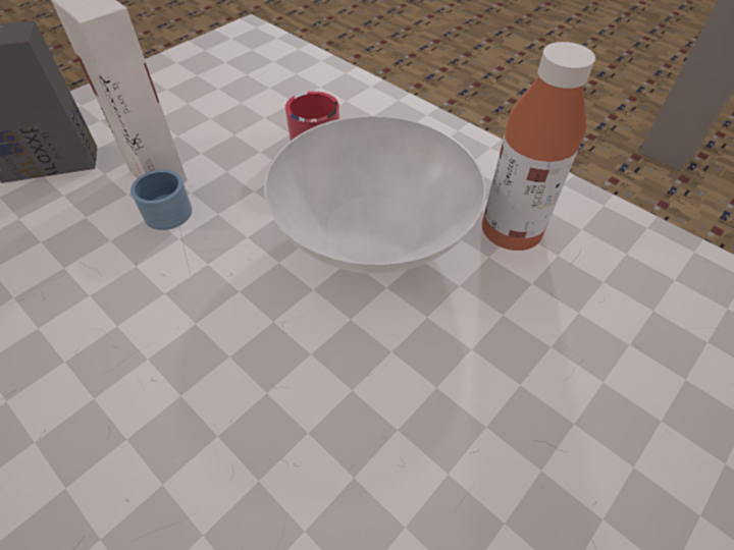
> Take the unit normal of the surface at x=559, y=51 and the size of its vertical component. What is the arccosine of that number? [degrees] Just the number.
0
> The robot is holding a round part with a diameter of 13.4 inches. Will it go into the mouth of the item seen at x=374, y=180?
No
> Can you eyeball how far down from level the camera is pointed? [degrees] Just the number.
51
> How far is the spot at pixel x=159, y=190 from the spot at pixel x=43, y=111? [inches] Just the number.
4.3
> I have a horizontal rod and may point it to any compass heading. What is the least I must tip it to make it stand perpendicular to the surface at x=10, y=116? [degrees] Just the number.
0
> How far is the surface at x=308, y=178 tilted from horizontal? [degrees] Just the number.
48
